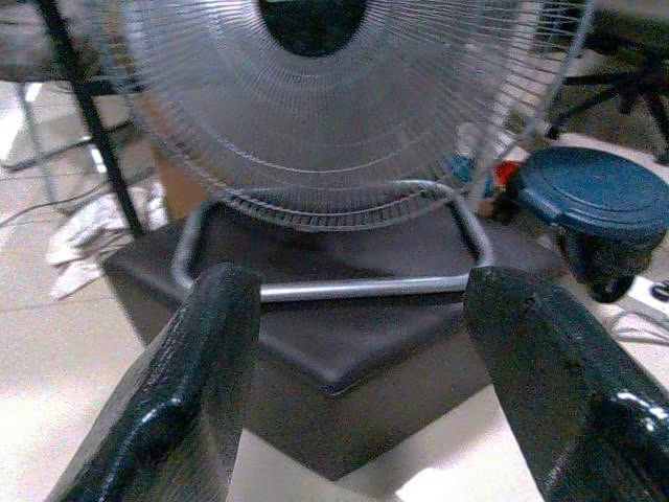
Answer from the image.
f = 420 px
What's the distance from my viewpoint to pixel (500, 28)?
The depth is 35.6 centimeters.
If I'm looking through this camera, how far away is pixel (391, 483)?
It's roughly 67.9 centimeters from the lens.
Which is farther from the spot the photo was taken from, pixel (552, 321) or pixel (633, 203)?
Pixel (633, 203) is further.
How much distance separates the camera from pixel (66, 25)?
Around 58.2 centimeters.
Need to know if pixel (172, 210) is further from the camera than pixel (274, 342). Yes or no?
yes
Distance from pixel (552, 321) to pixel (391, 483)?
Approximately 71.2 centimeters.
